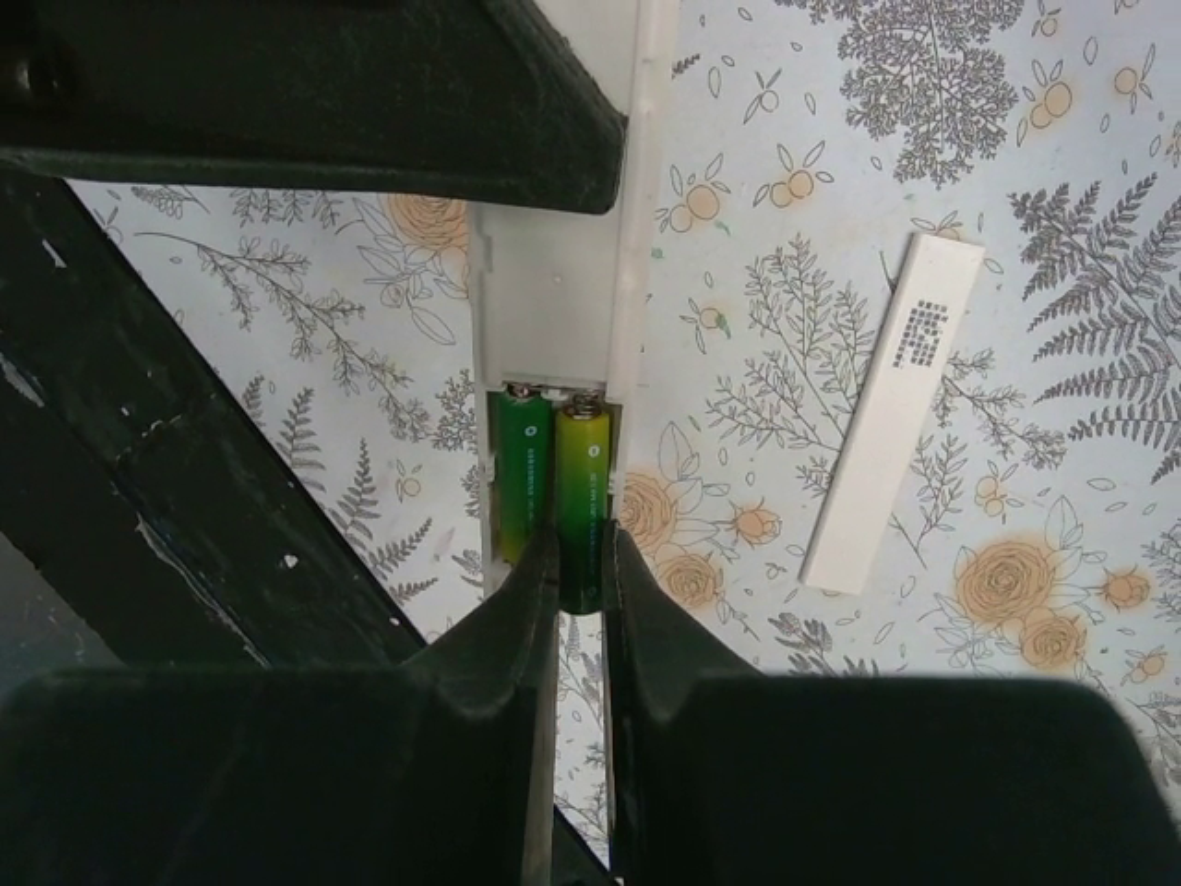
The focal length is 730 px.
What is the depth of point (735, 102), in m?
0.258
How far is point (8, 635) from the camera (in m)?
0.322
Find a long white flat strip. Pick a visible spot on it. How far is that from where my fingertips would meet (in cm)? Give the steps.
Where the fingertips would meet: pixel (584, 544), depth: about 14.9 cm
Long white flat strip: pixel (895, 416), depth: about 29.1 cm
Ahead = object depth - fingertip depth = 29.1 - 14.9 = 14.2 cm
Right of the fingertips: about 12.4 cm
Down from the fingertips: about -3.3 cm
Total distance = sqrt(ahead^2 + right^2 + down^2) = sqrt(14.2^2 + 12.4^2 + (-3.3)^2) = 19.1 cm
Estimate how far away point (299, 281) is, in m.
0.276
